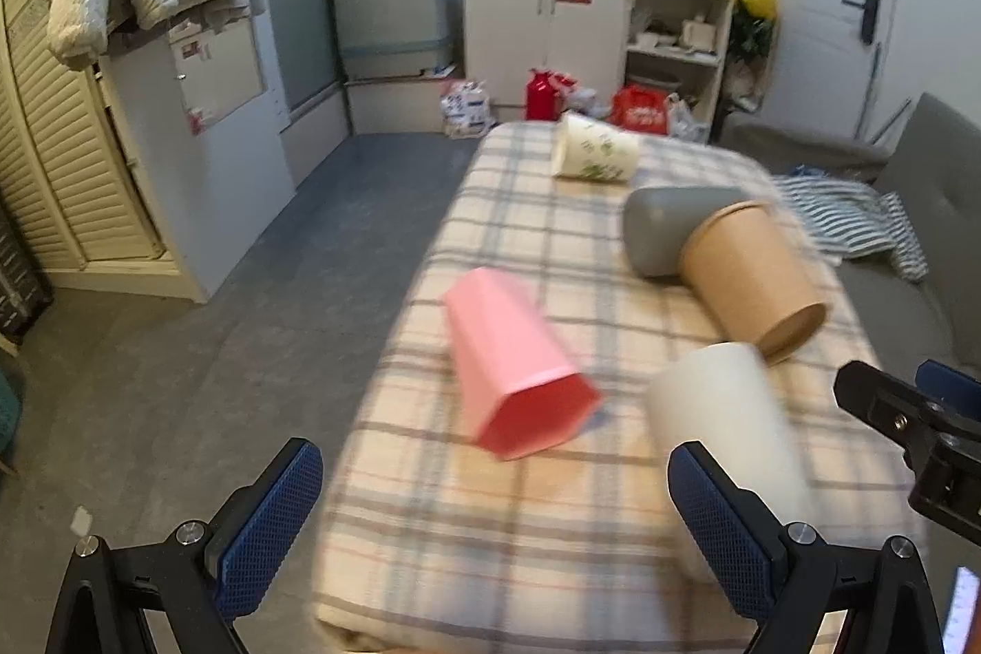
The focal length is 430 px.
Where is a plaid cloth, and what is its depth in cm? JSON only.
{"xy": [538, 564], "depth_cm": 18.0}
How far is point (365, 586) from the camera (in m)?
0.170
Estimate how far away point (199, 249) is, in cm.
99.1
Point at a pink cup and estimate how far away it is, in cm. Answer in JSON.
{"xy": [526, 397], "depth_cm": 18.3}
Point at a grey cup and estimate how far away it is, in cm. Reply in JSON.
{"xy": [660, 217], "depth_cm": 27.8}
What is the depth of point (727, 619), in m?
0.149
